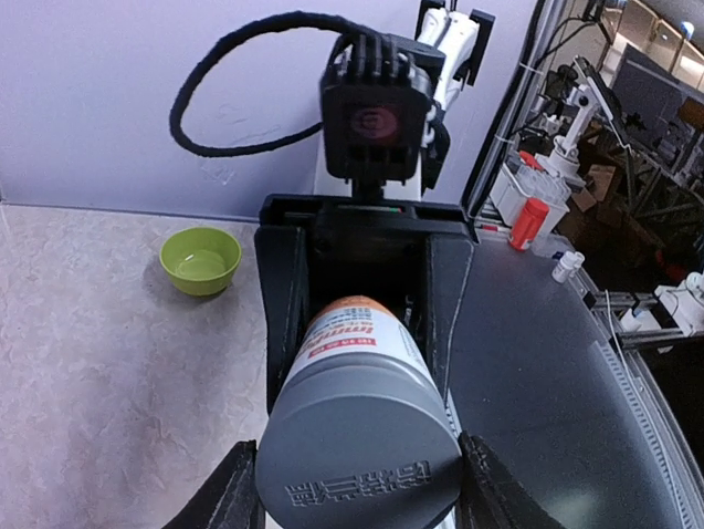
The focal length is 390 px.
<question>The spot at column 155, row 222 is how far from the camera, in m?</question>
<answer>~0.596 m</answer>
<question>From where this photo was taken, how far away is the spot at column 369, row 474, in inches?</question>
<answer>~3.2 in</answer>
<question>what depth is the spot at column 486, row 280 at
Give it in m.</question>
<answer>~0.672 m</answer>
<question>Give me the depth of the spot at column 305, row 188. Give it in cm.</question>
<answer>~71.9 cm</answer>
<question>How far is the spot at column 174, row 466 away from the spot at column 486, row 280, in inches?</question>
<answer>~22.4 in</answer>
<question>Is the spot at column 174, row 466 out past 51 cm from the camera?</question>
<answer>no</answer>
